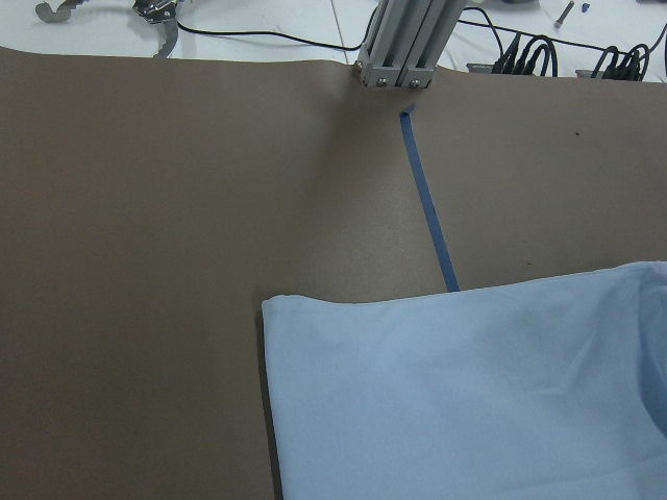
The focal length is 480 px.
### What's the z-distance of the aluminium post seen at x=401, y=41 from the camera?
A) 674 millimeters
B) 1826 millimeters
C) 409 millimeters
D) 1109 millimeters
C) 409 millimeters

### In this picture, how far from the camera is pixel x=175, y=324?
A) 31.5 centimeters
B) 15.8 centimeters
A) 31.5 centimeters

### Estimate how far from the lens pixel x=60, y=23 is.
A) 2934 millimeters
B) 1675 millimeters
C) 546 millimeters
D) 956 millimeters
C) 546 millimeters

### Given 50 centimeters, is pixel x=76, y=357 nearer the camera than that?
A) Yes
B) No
A) Yes

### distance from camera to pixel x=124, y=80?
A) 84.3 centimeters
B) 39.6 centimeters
B) 39.6 centimeters

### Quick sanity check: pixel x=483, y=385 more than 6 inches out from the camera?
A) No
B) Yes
B) Yes

